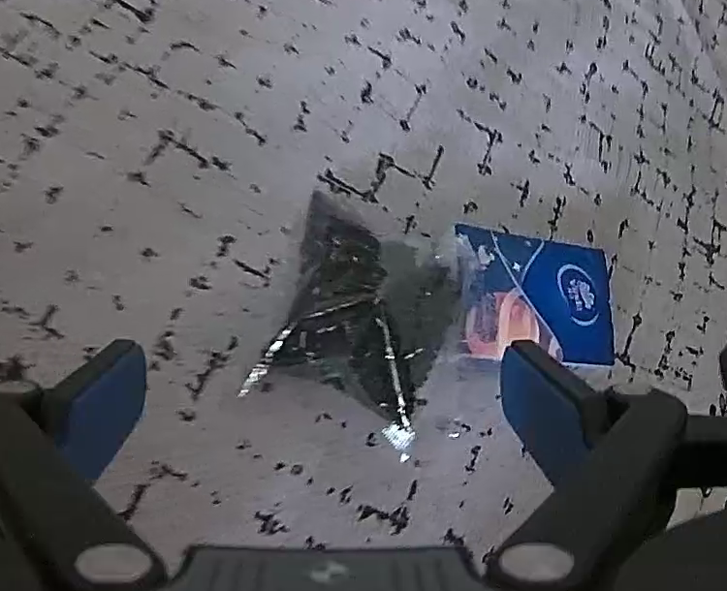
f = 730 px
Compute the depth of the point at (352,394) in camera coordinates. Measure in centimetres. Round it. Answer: Close to 23 cm.
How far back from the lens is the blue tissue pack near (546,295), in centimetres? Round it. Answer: I'd say 27 cm.
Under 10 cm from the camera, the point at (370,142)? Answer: no
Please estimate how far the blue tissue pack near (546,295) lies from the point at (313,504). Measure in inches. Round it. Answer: My estimate is 4 in.
